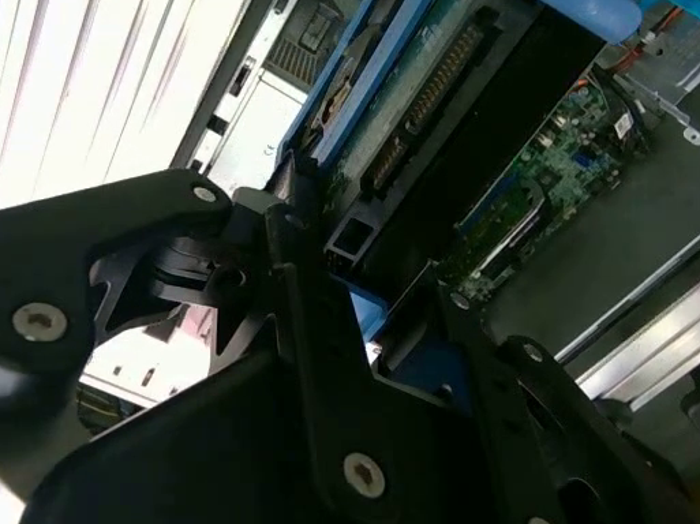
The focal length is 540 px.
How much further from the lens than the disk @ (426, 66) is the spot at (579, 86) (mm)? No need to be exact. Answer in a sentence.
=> How much farther the spot at (579, 86) is than the disk @ (426, 66) from the camera: 359 mm.
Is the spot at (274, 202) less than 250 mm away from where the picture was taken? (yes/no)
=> yes
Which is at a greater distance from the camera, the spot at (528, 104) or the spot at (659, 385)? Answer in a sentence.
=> When the spot at (528, 104) and the spot at (659, 385) are compared by camera distance, the farther is the spot at (659, 385).
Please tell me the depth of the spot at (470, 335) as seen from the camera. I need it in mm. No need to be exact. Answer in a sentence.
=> The image puts the spot at (470, 335) at a depth of 114 mm.
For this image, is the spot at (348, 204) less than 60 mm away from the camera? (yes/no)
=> no
